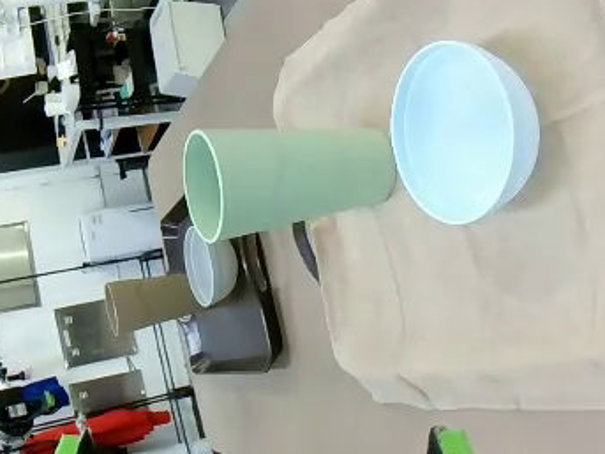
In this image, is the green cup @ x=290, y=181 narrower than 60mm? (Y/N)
N.
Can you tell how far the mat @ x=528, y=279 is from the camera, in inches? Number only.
15.4
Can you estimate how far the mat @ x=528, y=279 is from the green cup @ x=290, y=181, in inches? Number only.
7.2
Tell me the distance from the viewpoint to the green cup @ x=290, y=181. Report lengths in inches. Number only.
18.2
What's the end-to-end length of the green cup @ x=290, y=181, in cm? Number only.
17.0
